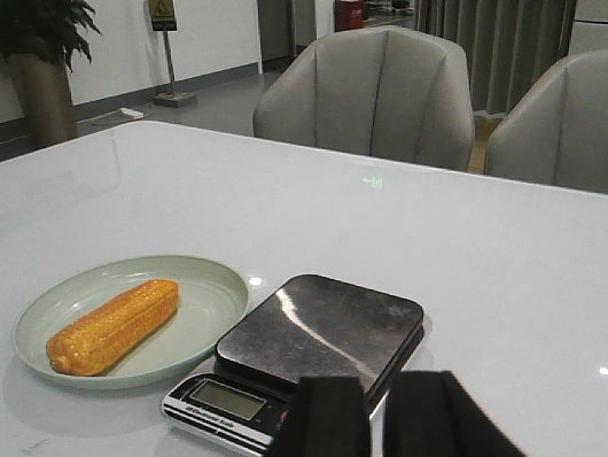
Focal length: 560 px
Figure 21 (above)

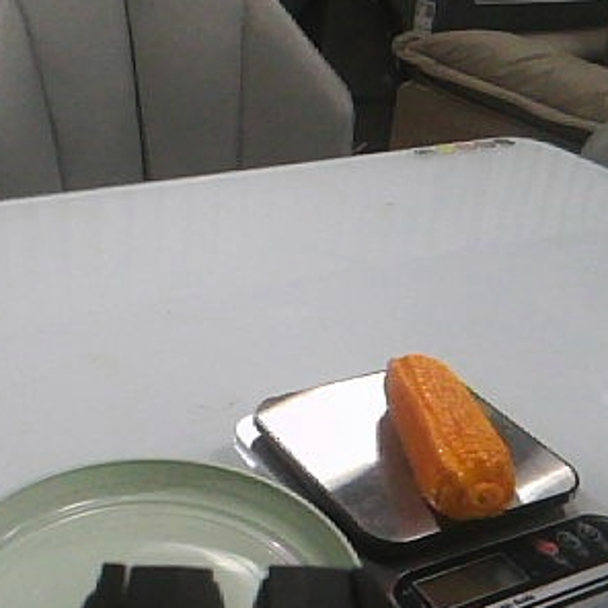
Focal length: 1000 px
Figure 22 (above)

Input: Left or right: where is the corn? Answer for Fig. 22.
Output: Right
